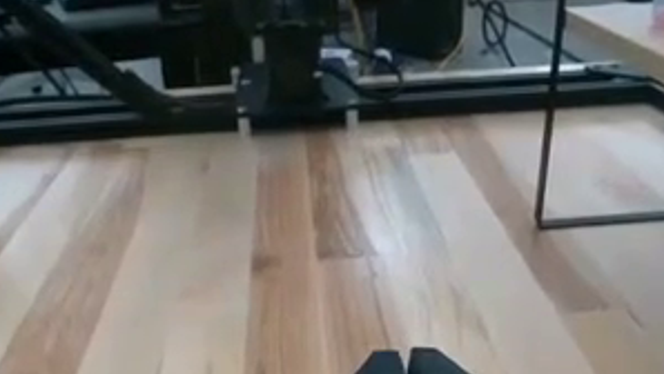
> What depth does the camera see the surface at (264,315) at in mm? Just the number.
394
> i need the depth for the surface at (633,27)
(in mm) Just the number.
395
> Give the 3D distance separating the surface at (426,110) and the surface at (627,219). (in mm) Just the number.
285
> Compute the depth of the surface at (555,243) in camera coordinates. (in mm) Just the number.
455
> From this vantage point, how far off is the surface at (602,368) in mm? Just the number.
340
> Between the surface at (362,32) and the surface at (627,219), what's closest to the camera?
surface at (627,219)
